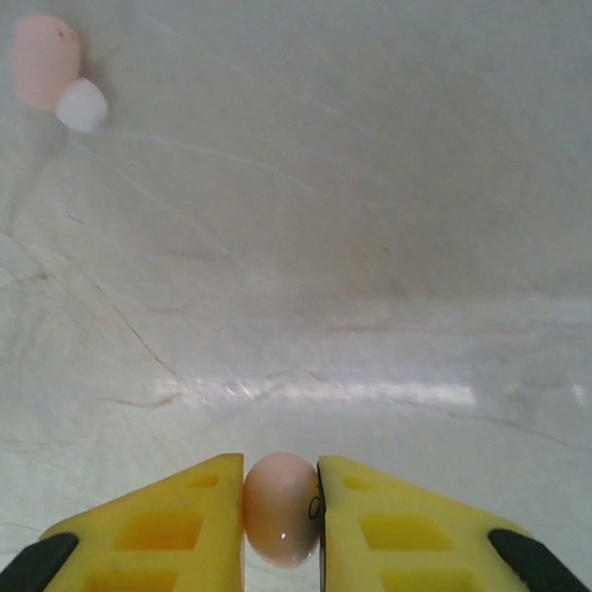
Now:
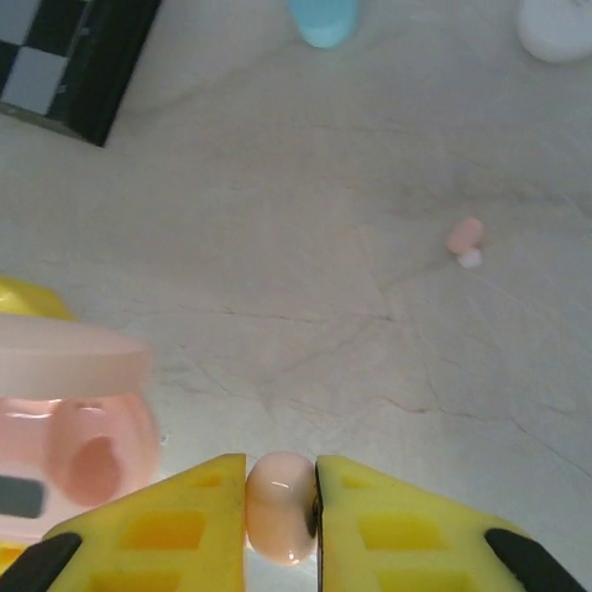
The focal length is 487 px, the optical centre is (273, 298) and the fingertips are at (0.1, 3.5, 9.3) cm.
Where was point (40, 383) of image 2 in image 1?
out of view
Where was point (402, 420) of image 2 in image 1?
[148, 423]
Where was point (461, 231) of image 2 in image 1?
[24, 62]
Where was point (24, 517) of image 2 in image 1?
out of view
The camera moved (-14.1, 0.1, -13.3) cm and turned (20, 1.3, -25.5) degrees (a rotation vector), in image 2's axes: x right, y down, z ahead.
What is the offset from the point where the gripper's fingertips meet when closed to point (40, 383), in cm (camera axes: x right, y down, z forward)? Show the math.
Match in image 1: out of view, so can't triangulate
Depth by eye ≈ 7.9 cm
Right of the camera = (x - centre x) * depth / focal length = (40 - 273) * 7.9 / 487 = -3.8 cm
Down from the camera = (y - centre y) * depth / focal length = (383 - 298) * 7.9 / 487 = 1.4 cm
Offset = (right, down, depth) - fingertips = (-3.8, 1.4, 7.9) - (0.1, 3.5, 9.3) = (-3.9, -2.1, -1.4) cm
Would the fingertips close on that exact spot? no
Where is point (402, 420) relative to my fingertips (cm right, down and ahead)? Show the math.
Match in image 1: (148, 423)
Lens distortion: small
Without the rotation = (148, 423) rotated by (-20, -1.3, 25.5) degrees = (28, 541)
Disparity in x = 28 - 402 = -374 px
Pixels from centre = 28 - 273 = -245 px
Depth = (focal length * move right - pixels from centre * move ahead) / disparity = (487 * (-14.1) - (-245) * (-13.3)) / (-374) = (-6866.7 - 3258.5) / (-374) = -10125.2 / (-374) = 27.1 cm
Right of the camera = (x - centre x) * depth / focal length = (402 - 273) * 27.1 / 487 = 7.2 cm
Down from the camera = (y - centre y) * depth / focal length = (420 - 298) * 27.1 / 487 = 6.8 cm
Offset = (right, down, depth) - fingertips = (7.2, 6.8, 27.1) - (0.1, 3.5, 9.3) = (7.1, 3.3, 17.8) cm
Would the fingertips close on that exact spot? no
